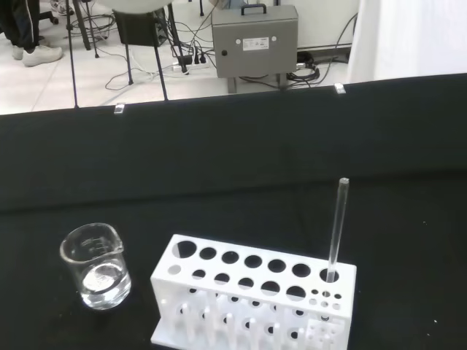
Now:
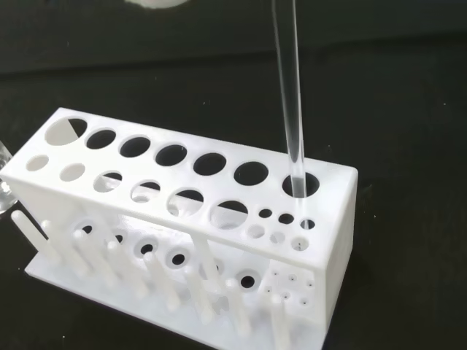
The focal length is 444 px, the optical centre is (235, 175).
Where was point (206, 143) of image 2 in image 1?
[271, 254]
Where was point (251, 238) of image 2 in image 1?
[311, 305]
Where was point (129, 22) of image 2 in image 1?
[169, 162]
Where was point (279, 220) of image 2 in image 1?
[323, 295]
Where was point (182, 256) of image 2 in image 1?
[250, 323]
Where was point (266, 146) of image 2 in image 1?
[286, 250]
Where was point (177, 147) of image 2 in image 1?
[254, 256]
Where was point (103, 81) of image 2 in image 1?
[162, 207]
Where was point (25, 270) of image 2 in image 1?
[151, 339]
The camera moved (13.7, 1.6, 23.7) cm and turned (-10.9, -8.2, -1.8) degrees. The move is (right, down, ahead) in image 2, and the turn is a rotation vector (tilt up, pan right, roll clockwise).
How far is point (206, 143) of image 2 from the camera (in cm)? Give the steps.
Match in image 1: (271, 254)
Lens distortion: small
Corrected for the turn = (271, 254) rotated by (10.9, 8.2, 1.8) degrees = (334, 171)
Parallax in x = 334 - 206 = 128 px
Pixels from centre = 334 - 235 = 99 px
Depth = (focal length * move right - pixels from centre * move ahead) / parallax = (444 * 13.7 - 99 * 23.7) / 128 = (6082.8 - 2346.3) / 128 = 3736.5 / 128 = 29.2 cm
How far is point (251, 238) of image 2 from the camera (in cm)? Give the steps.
Match in image 1: (311, 305)
Lens distortion: small
Corrected for the turn = (311, 305) rotated by (10.9, 8.2, 1.8) degrees = (372, 223)
Parallax in x = 372 - 251 = 121 px
Pixels from centre = 372 - 235 = 137 px
Depth = (focal length * move right - pixels from centre * move ahead) / parallax = (444 * 13.7 - 137 * 23.7) / 121 = (6082.8 - 3246.9) / 121 = 2835.9 / 121 = 23.4 cm
